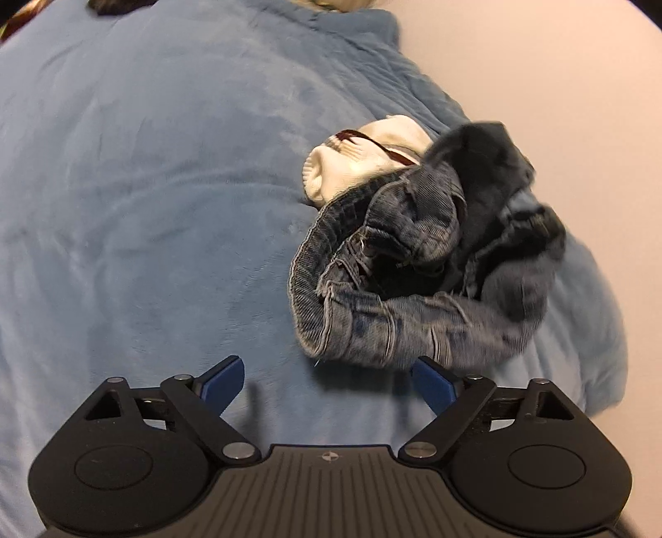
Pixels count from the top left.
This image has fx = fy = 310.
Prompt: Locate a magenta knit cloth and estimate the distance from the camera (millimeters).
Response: I don't see any magenta knit cloth in this image.

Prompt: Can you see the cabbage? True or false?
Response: false

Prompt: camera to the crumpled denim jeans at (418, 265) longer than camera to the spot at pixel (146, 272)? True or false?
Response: true

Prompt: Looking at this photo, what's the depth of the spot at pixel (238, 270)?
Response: 203 mm, roughly.

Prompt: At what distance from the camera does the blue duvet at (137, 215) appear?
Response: Maybe 191 mm.

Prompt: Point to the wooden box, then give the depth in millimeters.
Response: The camera can't see the wooden box from here.

